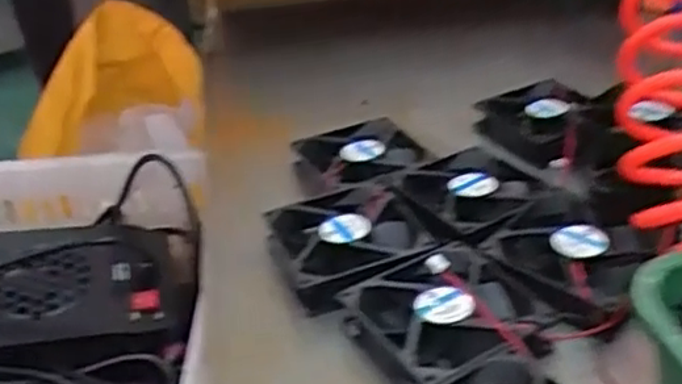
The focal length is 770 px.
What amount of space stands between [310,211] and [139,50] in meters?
0.76

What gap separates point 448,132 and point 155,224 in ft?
1.23

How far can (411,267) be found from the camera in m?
0.48

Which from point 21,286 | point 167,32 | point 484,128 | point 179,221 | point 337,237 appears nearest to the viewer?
point 337,237

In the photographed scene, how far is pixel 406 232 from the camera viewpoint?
0.52 meters

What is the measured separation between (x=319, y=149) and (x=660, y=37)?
300mm

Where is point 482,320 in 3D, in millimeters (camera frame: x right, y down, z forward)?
(80, 72, 433)

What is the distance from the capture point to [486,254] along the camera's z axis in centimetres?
48.4

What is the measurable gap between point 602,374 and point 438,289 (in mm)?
102

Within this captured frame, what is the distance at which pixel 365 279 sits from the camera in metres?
0.48

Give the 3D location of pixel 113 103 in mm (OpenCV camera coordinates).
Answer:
(-394, -154, 1337)

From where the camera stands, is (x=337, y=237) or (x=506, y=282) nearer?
(x=506, y=282)

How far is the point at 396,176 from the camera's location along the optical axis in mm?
572

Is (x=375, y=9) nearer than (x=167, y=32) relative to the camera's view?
Yes

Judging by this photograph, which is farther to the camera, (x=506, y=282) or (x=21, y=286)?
(x=21, y=286)

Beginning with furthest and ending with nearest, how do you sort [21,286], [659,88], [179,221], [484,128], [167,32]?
[167,32] > [179,221] > [21,286] > [484,128] > [659,88]

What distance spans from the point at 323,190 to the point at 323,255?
3.23 inches

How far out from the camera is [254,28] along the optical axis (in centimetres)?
98.8

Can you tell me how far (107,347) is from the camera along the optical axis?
2.330 feet

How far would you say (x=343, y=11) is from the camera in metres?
0.91

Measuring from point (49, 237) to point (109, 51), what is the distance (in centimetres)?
49.4

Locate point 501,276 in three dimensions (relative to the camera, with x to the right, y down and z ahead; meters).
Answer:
(0.097, 0.051, 0.467)

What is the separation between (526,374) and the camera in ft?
1.31
